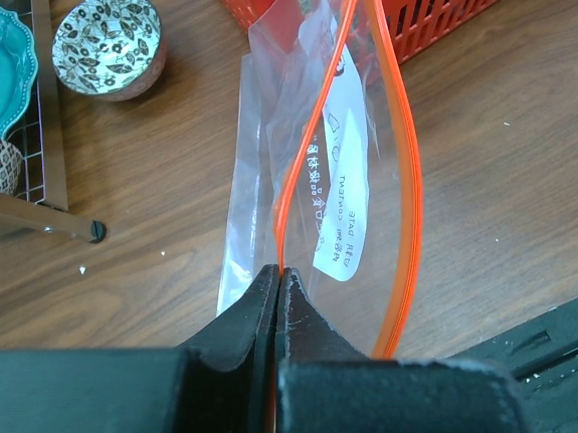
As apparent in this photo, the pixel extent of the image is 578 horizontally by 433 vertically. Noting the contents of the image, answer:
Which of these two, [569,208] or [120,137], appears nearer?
[569,208]

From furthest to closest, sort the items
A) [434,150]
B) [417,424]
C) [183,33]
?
[183,33]
[434,150]
[417,424]

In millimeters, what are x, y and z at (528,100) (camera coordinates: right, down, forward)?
(225, -108, 355)

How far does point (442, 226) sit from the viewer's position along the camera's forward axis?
1.137ft

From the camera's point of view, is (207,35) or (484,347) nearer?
(484,347)

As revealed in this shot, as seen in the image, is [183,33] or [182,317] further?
[183,33]

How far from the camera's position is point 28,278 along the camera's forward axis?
1.348 ft

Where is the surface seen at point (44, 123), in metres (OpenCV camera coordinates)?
(-0.228, -0.087, 0.370)

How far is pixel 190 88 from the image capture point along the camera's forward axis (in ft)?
1.389

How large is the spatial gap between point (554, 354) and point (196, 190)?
353 millimetres

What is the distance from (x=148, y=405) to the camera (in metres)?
0.032

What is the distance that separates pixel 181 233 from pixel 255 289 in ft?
0.951

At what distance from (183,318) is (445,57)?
35.9cm

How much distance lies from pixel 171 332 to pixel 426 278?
240mm

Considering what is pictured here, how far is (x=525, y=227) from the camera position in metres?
0.334

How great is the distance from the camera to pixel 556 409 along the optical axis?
30.0cm

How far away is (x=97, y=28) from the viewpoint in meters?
0.421

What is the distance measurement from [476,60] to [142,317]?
0.409 metres

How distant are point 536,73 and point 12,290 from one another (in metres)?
0.564

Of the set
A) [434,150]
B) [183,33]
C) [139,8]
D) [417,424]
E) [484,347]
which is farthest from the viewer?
[183,33]

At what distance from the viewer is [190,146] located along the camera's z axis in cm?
40.9

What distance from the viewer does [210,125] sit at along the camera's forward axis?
41.0 centimetres

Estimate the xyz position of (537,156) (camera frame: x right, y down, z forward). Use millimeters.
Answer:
(225, -55, 344)
